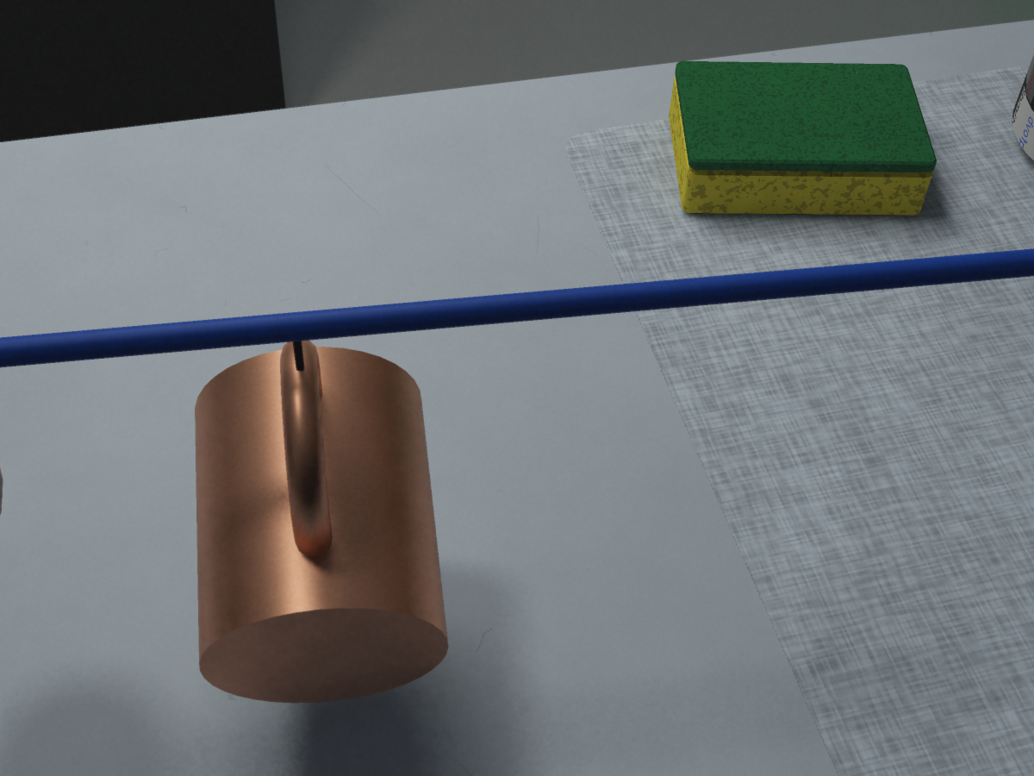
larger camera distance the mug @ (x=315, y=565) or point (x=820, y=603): Point (x=820, y=603).
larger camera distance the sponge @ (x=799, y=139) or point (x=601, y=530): The sponge @ (x=799, y=139).
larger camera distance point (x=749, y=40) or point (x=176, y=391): Point (x=749, y=40).
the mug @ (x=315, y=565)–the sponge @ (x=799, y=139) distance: 13.1 in.
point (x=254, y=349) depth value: 23.0 in.
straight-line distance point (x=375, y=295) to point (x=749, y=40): 68.7 in.
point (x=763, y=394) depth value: 22.8 in.
